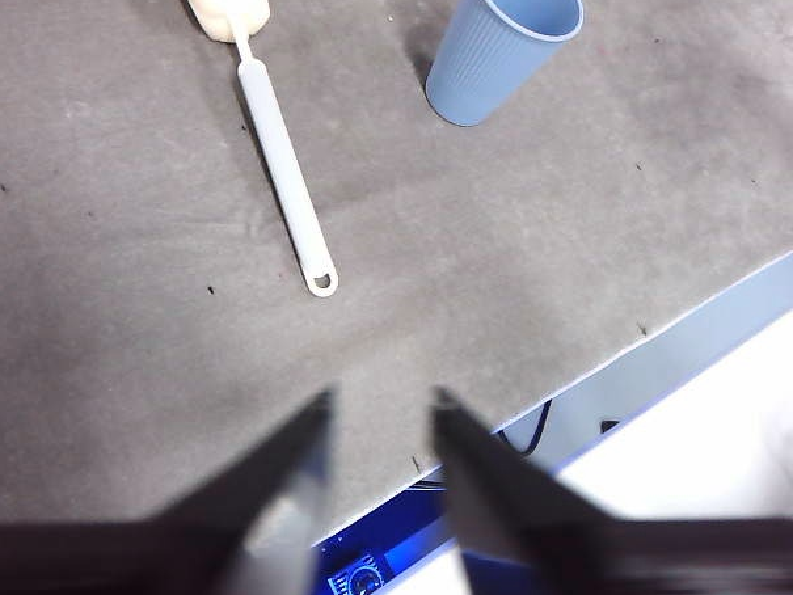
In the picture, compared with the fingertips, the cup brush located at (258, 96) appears higher.
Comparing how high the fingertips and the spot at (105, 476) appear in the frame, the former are higher.
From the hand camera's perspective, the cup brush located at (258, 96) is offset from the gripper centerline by 5.2 centimeters up.
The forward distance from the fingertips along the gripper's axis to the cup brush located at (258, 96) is 29.4 centimeters.
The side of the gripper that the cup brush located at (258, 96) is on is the left.
